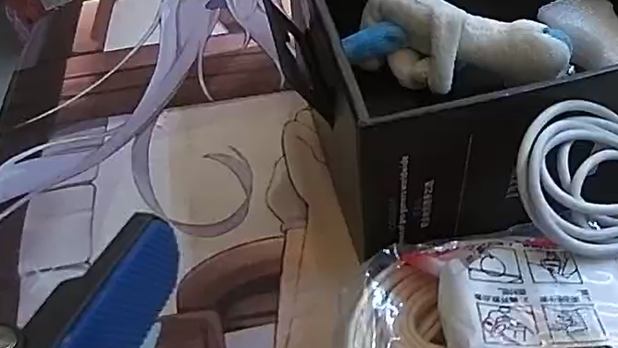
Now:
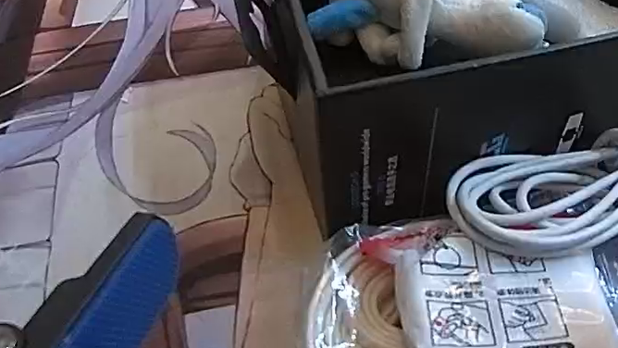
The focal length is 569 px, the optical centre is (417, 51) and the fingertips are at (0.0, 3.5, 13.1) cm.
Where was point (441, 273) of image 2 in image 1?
[488, 280]
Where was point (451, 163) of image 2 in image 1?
[484, 186]
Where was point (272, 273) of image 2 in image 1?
[310, 293]
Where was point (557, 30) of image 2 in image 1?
[582, 53]
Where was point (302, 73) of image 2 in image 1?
[341, 102]
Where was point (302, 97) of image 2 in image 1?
[341, 125]
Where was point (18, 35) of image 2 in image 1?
[49, 59]
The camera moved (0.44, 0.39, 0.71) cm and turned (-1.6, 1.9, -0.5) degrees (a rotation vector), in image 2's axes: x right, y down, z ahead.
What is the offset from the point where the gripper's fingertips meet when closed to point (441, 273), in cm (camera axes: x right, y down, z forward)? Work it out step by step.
In image 1: (488, 280)
Lens distortion: too large to triangulate
Depth by eye ≈ 12.4 cm
Right of the camera ≈ 0.6 cm
Down from the camera ≈ 5.1 cm
Offset = (right, down, depth) - fingertips = (0.6, 5.1, 12.4) - (0.0, 3.5, 13.1) = (0.6, 1.6, -0.7) cm
Would the fingertips close on that exact spot? maybe
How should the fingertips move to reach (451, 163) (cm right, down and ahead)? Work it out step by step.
In image 1: (484, 186)
Lens distortion: too large to triangulate
Depth by eye ≈ 16.2 cm
Right of the camera = (x - centre x) · depth / focal length = (451 - 417) · 16.2 / 569 = 1.0 cm
Down from the camera = (y - centre y) · depth / focal length = (163 - 51) · 16.2 / 569 = 3.2 cm
Offset = (right, down, depth) - fingertips = (1.0, 3.2, 16.2) - (0.0, 3.5, 13.1) = (1.0, -0.3, 3.1) cm
Would the fingertips close on that exact spot? no
